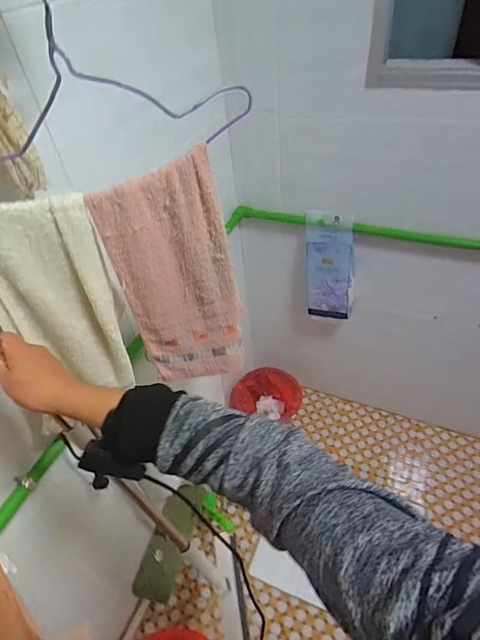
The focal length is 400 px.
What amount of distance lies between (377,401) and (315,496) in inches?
60.79

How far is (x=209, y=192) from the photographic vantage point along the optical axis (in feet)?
1.647

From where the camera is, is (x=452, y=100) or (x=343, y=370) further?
(x=343, y=370)

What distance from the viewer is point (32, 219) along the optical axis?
462 mm

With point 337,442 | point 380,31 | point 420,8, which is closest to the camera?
point 380,31

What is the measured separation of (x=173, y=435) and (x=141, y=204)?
27.4 centimetres

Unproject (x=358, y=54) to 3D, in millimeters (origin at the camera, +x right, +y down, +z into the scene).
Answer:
(269, -602, 901)

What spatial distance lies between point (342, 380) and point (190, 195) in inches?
55.75

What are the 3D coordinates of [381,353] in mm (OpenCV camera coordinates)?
(554, 132, 1558)

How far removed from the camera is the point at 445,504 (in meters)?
1.349

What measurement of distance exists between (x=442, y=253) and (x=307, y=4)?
778 millimetres

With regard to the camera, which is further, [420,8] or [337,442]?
[337,442]

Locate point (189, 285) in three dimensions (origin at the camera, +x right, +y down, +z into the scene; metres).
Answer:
(-0.074, -0.050, 0.580)

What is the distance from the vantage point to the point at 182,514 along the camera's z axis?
3.211 feet

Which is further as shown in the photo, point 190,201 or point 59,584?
point 59,584

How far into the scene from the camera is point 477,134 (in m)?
1.061

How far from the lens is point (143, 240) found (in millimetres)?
508

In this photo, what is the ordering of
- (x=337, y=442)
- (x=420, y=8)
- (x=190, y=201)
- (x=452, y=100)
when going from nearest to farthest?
1. (x=190, y=201)
2. (x=452, y=100)
3. (x=420, y=8)
4. (x=337, y=442)

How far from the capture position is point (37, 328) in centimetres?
56.0

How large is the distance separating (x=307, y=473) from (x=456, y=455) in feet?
4.500

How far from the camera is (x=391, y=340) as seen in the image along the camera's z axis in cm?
149.5

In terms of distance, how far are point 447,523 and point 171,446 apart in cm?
130.0

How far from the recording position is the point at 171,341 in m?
0.645
